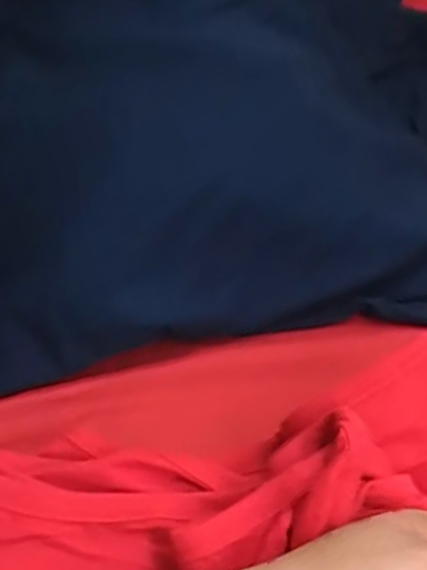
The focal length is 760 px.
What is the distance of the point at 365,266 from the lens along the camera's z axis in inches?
20.92

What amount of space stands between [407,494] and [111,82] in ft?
1.049

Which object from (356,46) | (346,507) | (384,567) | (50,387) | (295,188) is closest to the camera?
(384,567)

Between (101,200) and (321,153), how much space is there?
0.160 m

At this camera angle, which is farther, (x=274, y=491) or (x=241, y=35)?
(x=241, y=35)

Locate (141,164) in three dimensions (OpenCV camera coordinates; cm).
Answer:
(-4.4, -7.2, 48.2)

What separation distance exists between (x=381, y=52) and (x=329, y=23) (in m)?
0.052

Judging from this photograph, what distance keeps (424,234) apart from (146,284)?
0.200 m

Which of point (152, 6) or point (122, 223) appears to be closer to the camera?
point (122, 223)

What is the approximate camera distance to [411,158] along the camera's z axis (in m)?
0.582

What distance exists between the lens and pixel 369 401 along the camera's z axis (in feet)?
1.228

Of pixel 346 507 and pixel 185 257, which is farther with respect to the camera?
pixel 185 257

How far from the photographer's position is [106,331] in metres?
0.475

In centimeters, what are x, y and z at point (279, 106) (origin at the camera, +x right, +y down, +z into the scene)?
(4.4, -11.9, 54.7)

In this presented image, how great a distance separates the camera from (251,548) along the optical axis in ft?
1.129

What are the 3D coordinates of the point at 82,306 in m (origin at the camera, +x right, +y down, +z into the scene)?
(-0.081, 0.014, 0.474)

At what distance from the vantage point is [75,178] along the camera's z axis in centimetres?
49.2

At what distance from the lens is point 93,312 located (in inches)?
18.67

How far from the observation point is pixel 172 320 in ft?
1.609

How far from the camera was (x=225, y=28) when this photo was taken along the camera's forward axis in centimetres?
56.4

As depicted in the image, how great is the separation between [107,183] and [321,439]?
21.5 centimetres

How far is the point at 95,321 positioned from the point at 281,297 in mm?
127

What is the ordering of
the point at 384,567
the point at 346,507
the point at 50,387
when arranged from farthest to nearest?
1. the point at 50,387
2. the point at 346,507
3. the point at 384,567
